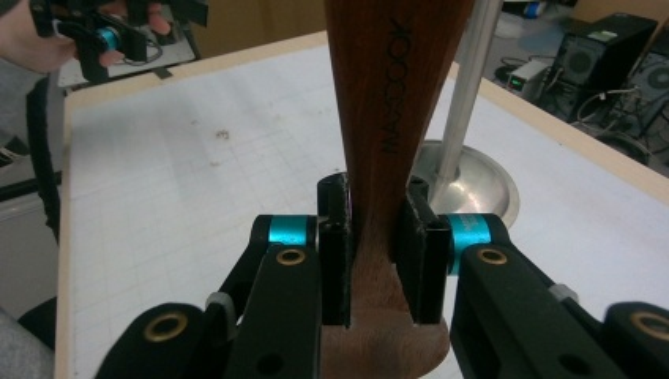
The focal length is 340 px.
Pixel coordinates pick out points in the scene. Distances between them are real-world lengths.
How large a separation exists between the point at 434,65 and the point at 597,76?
1.72m

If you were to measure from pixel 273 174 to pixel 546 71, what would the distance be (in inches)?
66.64

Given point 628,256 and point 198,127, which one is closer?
point 628,256

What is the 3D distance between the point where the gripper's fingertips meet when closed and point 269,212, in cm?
23.1

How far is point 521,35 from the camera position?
226.9 centimetres

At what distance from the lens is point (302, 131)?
0.42m

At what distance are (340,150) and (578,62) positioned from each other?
4.777ft

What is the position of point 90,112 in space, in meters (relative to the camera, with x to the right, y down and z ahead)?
(-0.336, -0.105, 0.469)

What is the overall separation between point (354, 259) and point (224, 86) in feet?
1.57

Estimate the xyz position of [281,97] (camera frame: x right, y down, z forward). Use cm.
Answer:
(-7.4, -12.9, 48.5)

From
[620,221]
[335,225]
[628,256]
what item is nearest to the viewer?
[335,225]

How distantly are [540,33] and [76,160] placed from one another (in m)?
2.71

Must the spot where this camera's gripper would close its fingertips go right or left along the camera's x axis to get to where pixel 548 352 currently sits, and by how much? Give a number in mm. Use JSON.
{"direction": "right", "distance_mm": 20}

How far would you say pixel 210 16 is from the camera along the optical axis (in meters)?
1.68

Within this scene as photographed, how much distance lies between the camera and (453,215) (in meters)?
0.08

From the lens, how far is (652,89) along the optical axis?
4.287ft

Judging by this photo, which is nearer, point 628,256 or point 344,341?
point 344,341

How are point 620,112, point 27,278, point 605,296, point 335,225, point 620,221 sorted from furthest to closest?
point 620,112 > point 27,278 > point 620,221 > point 605,296 > point 335,225

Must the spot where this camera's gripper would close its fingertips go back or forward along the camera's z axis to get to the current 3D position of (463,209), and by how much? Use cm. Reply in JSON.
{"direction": "forward", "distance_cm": 20.6}

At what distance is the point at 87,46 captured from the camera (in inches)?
10.32

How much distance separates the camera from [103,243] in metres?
0.31

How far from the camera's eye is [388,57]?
0.06 m

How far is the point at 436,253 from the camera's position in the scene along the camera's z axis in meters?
0.08

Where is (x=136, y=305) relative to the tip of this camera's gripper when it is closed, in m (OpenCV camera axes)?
(-0.163, 0.085, 0.153)

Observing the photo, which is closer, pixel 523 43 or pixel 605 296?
pixel 605 296

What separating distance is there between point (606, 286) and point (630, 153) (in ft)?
4.82

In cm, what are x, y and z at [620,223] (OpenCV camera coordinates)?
(26.1, 3.2, 30.9)
